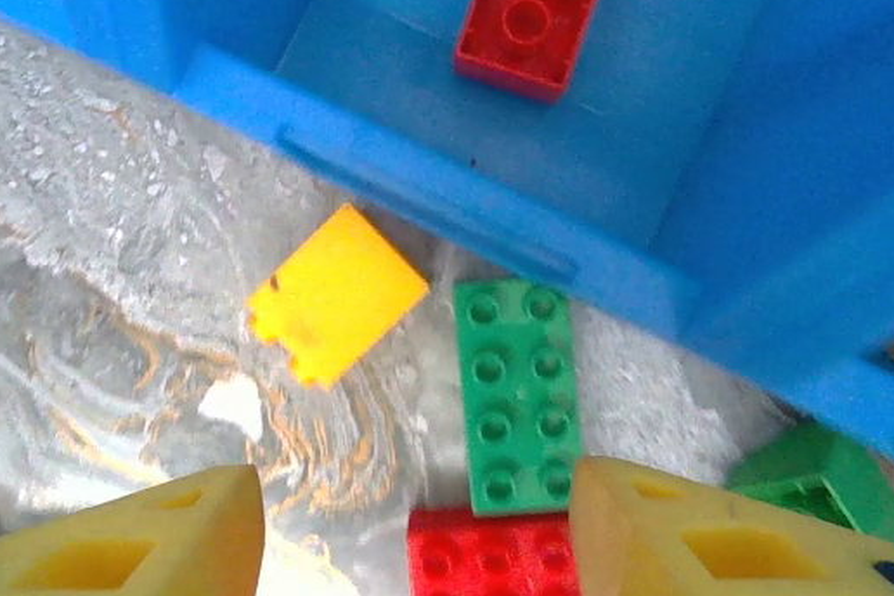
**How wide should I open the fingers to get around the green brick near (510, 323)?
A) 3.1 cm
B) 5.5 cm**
A

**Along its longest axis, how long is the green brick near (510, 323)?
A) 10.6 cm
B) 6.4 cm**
B

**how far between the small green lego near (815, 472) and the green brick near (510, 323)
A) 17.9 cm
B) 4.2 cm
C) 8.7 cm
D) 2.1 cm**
C

